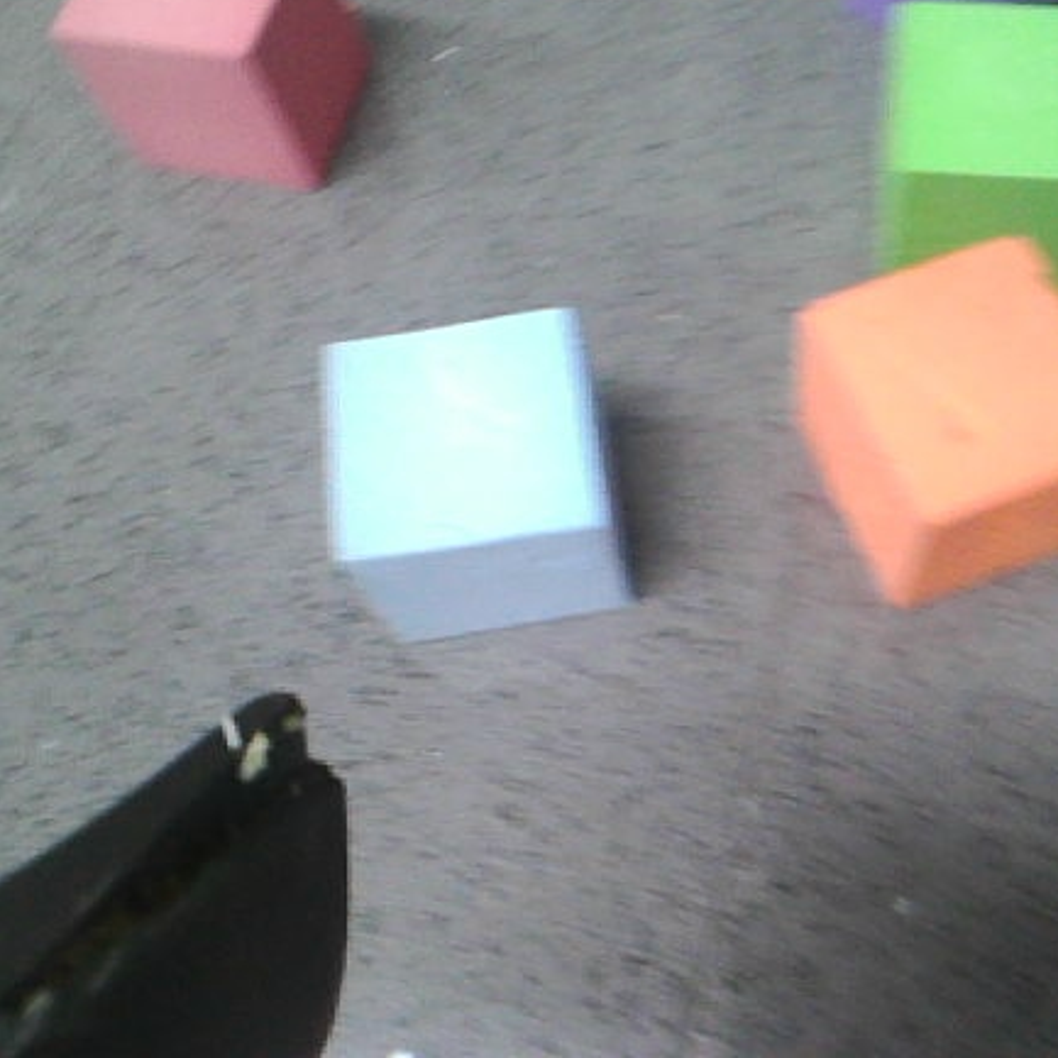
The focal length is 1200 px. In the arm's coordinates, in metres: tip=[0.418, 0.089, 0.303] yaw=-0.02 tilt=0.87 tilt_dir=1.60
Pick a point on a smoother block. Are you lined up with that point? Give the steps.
Smoother block: at (978, 428)
Going straight down, the gripper lands at: (767, 978)
Gap right in the picture ~ 0.054 m
Gap up in the picture ~ 0.108 m
Picture right, in the arm's axes = (cos(yaw), sin(yaw)) = (cos(-0.02), sin(-0.02)) = (1.000, -0.020)
Picture up, in the arm's axes = (-sin(yaw), cos(yaw)) = (0.020, 1.000)
Move = gap right * picture right + gap up * picture up = 0.054 * (1.000, -0.020) + 0.108 * (0.020, 1.000) = (0.056, 0.107) m
Goal = tip + move = (0.418, 0.089) + (0.056, 0.107) = (0.474, 0.196) m
Length of the move = sqrt(0.056**2 + 0.107**2) = 0.121 m
Lined up (within 0.02 m)? 0.121 >= 0.02, so no
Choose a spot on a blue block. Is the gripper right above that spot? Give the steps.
Blue block: at (472, 514)
Going straight down, the gripper lands at: (767, 978)
Gap right in the picture ~ -0.062 m
Gap up in the picture ~ 0.091 m
Picture right, in the arm's axes = (cos(yaw), sin(yaw)) = (cos(-0.02), sin(-0.02)) = (1.000, -0.020)
Picture up, in the arm's axes = (-sin(yaw), cos(yaw)) = (0.020, 1.000)
Move = gap right * picture right + gap up * picture up = -0.062 * (1.000, -0.020) + 0.091 * (0.020, 1.000) = (-0.060, 0.092) m
Goal = tip + move = (0.418, 0.089) + (-0.060, 0.092) = (0.358, 0.181) m
Length of the move = sqrt((-0.060)**2 + 0.092**2) = 0.110 m
Lined up (within 0.02 m)? 0.110 >= 0.02, so no
